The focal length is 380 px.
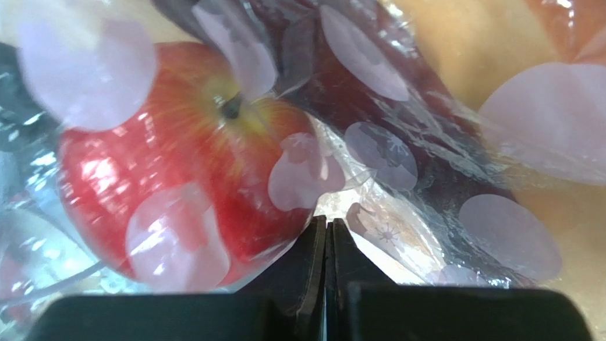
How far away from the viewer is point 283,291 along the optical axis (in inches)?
3.03

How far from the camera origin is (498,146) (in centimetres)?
10.7

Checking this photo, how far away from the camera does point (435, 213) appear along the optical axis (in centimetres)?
13.5

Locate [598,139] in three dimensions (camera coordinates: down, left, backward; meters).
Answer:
(-0.008, -0.078, -0.094)

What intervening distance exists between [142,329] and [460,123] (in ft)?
0.33

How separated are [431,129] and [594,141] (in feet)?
0.14

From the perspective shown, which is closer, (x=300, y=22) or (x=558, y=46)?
(x=558, y=46)

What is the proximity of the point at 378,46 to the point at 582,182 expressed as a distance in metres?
0.07

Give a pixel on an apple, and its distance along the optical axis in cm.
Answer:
(176, 190), 9.8 cm

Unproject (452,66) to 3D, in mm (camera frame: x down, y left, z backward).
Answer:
(-29, -41, -102)

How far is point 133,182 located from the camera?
9.7cm

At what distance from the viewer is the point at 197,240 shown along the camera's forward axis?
10.0 centimetres

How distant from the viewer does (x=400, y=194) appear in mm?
136

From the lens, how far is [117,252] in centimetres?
9.6

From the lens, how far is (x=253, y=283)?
0.08 m

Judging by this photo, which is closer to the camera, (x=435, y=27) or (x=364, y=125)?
(x=435, y=27)

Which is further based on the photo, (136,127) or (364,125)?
(364,125)

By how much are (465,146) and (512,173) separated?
0.054ft
